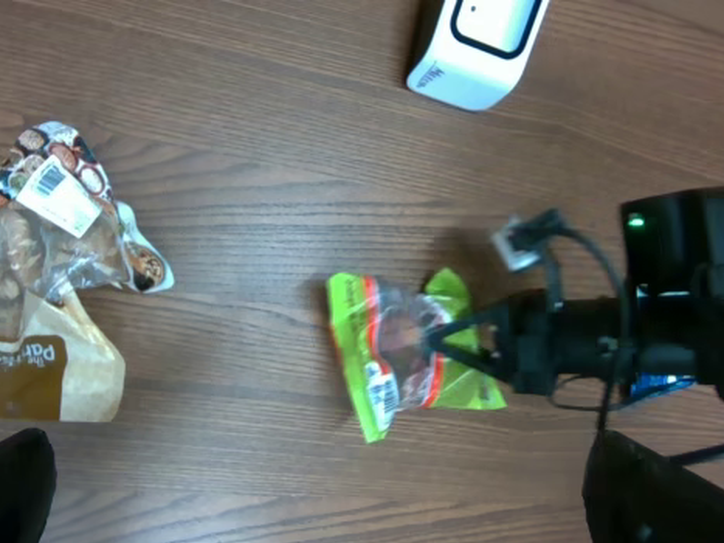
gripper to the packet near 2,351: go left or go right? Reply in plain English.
Going by the photo, left.
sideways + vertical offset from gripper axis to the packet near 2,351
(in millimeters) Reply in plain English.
Move the gripper 214 millimetres to the left and 123 millimetres down.
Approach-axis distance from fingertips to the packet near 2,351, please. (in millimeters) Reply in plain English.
218 millimetres ahead.
